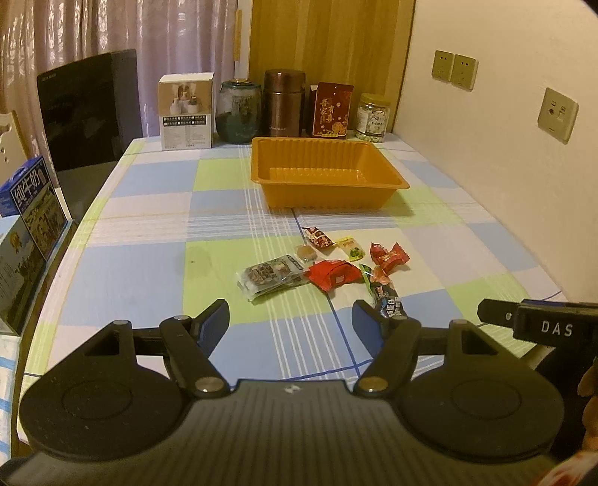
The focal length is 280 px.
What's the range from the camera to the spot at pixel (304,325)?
roughly 30.3 centimeters
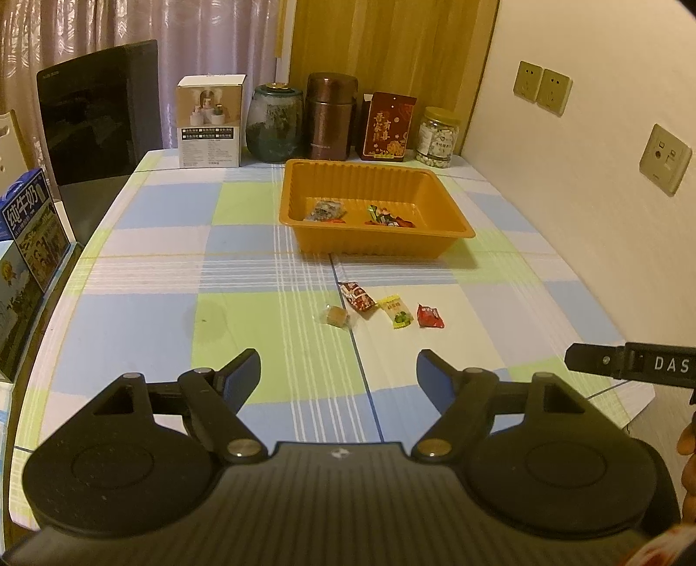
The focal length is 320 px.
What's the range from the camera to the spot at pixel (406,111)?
roughly 65.6 centimeters
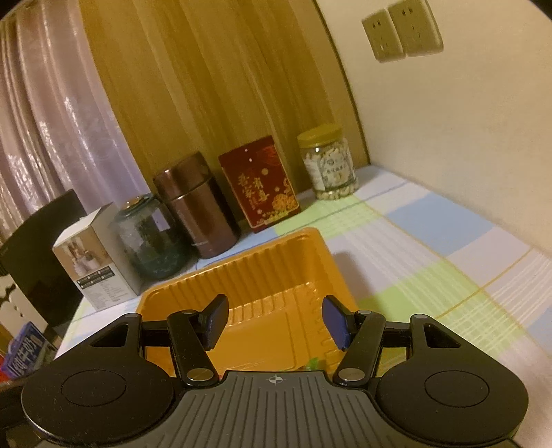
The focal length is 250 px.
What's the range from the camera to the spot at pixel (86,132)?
roughly 105.8 centimeters
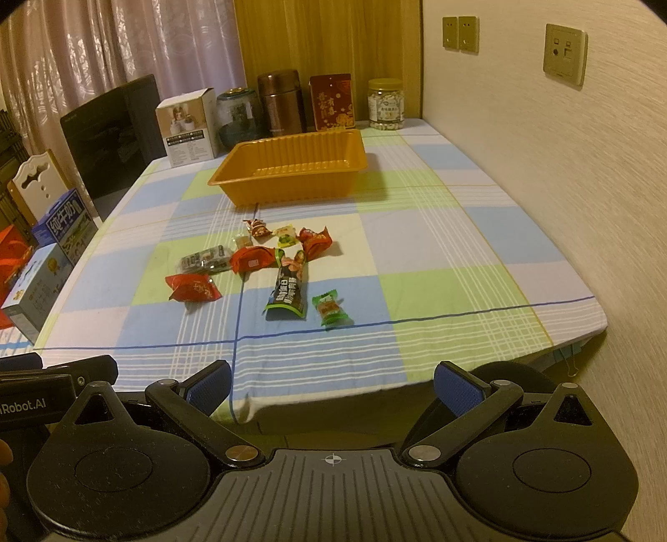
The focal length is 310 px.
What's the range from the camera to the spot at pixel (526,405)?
roughly 7.4 centimeters
